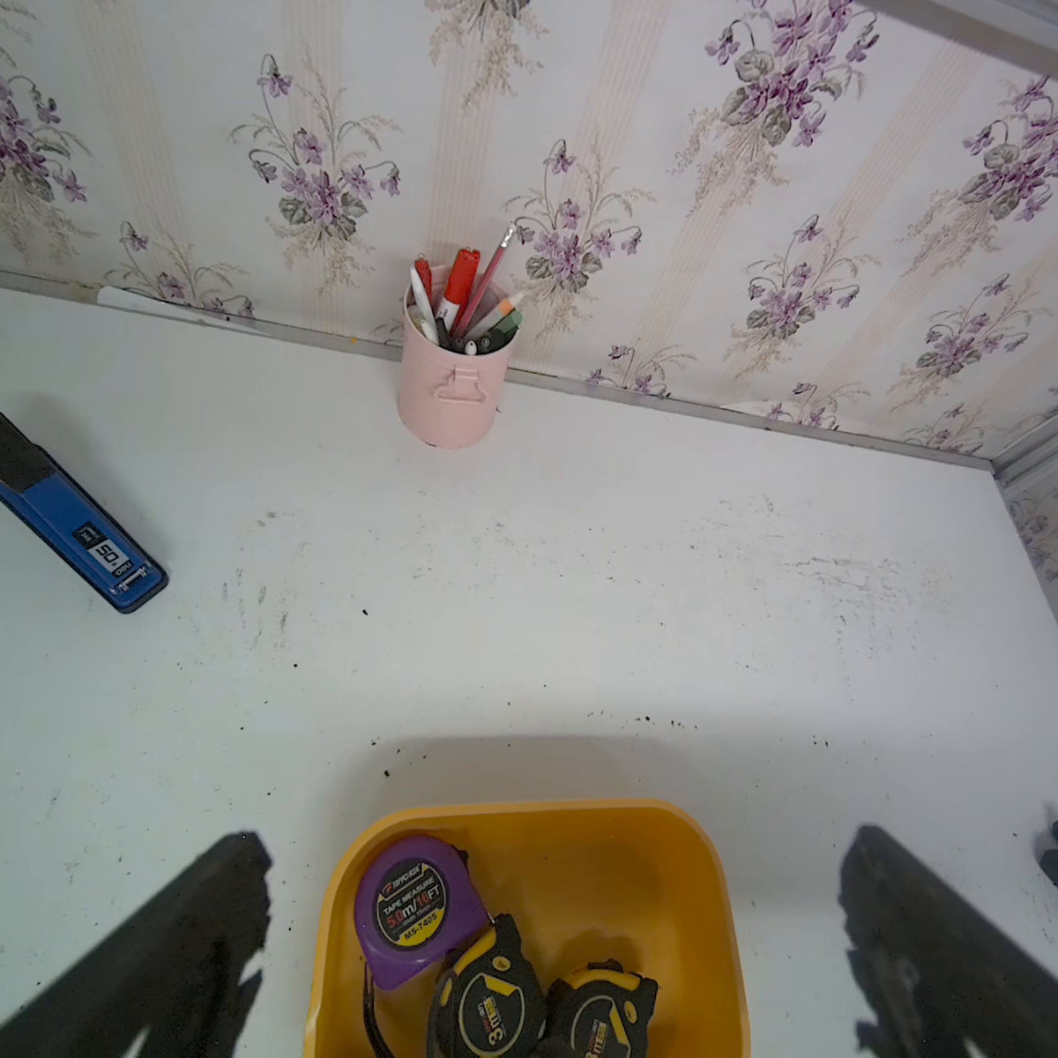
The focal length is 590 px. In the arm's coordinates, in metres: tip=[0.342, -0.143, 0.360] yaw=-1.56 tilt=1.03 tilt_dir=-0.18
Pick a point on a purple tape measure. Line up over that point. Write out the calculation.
Purple tape measure: pixel (414, 901)
Going straight down, the gripper lands at: (401, 889)
Error right in the picture ≈ 0.009 m
Error up in the picture ≈ -0.006 m
Picture right, in the arm's axes = (cos(yaw), sin(yaw)) = (cos(-1.56), sin(-1.56)) = (0.011, -1.000)
Picture up, in the arm's axes = (-sin(yaw), cos(yaw)) = (1.000, 0.011)
Move = error right × picture right + error up × picture up = 0.009 × (0.011, -1.000) + (-0.006) × (1.000, 0.011) = (-0.006, -0.009) m
Goal = tip + move = (0.342, -0.143) + (-0.006, -0.009) = (0.336, -0.152) m
Length of the move = √((-0.006)² + (-0.009)²) = 0.011 m
Lined up before moving (within 0.02 m)? 0.011 < 0.02, so yes
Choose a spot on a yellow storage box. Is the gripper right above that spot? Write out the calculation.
Yellow storage box: pixel (717, 916)
Going straight down, the gripper lands at: (401, 889)
Error right in the picture ≈ 0.195 m
Error up in the picture ≈ -0.015 m
Picture right, in the arm's axes = (cos(yaw), sin(yaw)) = (cos(-1.56), sin(-1.56)) = (0.011, -1.000)
Picture up, in the arm's axes = (-sin(yaw), cos(yaw)) = (1.000, 0.011)
Move = error right × picture right + error up × picture up = 0.195 × (0.011, -1.000) + (-0.015) × (1.000, 0.011) = (-0.013, -0.195) m
Goal = tip + move = (0.342, -0.143) + (-0.013, -0.195) = (0.329, -0.338) m
Length of the move = √((-0.013)² + (-0.195)²) = 0.195 m
Lined up (within 0.02 m)? 0.195 ≥ 0.02, so no
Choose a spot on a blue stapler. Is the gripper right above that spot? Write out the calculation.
Blue stapler: pixel (63, 513)
Going straight down, the gripper lands at: (401, 889)
Error right in the picture ≈ -0.242 m
Error up in the picture ≈ 0.200 m
Picture right, in the arm's axes = (cos(yaw), sin(yaw)) = (cos(-1.56), sin(-1.56)) = (0.011, -1.000)
Picture up, in the arm's axes = (-sin(yaw), cos(yaw)) = (1.000, 0.011)
Move = error right × picture right + error up × picture up = -0.242 × (0.011, -1.000) + 0.200 × (1.000, 0.011) = (0.197, 0.244) m
Goal = tip + move = (0.342, -0.143) + (0.197, 0.244) = (0.539, 0.101) m
Length of the move = √(0.197² + 0.244²) = 0.314 m
Lined up (within 0.02 m)? 0.314 ≥ 0.02, so no
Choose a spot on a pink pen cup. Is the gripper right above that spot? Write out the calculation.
Pink pen cup: pixel (454, 383)
Going straight down, the gripper lands at: (401, 889)
Error right in the picture ≈ -0.004 m
Error up in the picture ≈ 0.324 m
Picture right, in the arm's axes = (cos(yaw), sin(yaw)) = (cos(-1.56), sin(-1.56)) = (0.011, -1.000)
Picture up, in the arm's axes = (-sin(yaw), cos(yaw)) = (1.000, 0.011)
Move = error right × picture right + error up × picture up = -0.004 × (0.011, -1.000) + 0.324 × (1.000, 0.011) = (0.324, 0.008) m
Goal = tip + move = (0.342, -0.143) + (0.324, 0.008) = (0.666, -0.135) m
Length of the move = √(0.324² + 0.008²) = 0.324 m
Lined up (within 0.02 m)? 0.324 ≥ 0.02, so no
